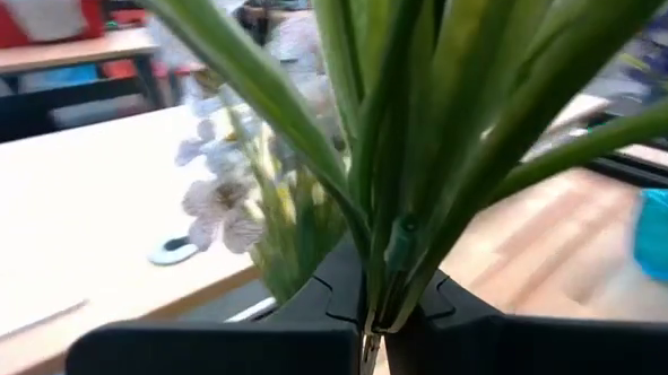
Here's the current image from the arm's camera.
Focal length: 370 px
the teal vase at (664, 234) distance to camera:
40.0 cm
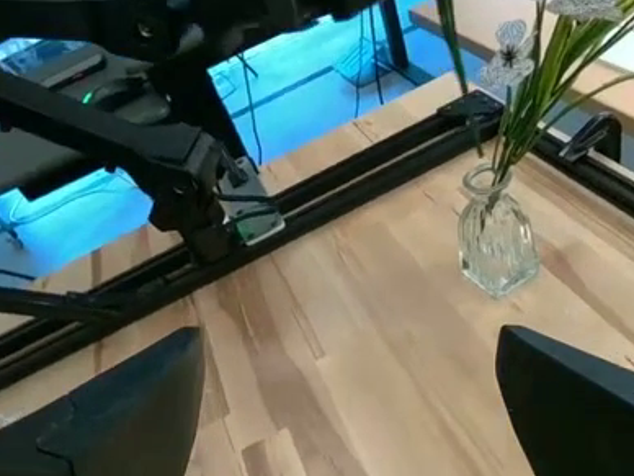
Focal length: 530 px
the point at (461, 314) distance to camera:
47.0 cm
